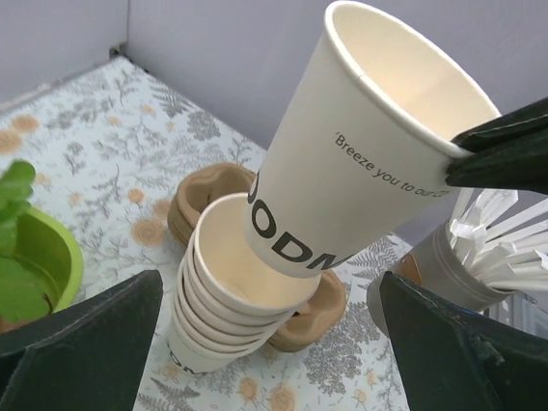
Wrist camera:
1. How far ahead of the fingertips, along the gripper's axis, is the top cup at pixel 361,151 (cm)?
About 1.9 cm, forward only.
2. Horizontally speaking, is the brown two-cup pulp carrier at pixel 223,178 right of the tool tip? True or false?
false
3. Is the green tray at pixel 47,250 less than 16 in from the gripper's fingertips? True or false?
true
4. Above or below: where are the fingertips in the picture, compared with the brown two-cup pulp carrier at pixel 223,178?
The fingertips appear below the brown two-cup pulp carrier at pixel 223,178 in the picture.
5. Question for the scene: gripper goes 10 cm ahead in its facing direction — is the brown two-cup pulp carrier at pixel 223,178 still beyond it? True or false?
true
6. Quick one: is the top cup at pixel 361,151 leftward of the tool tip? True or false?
false
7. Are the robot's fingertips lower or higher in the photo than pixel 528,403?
The robot's fingertips are higher in the photo.
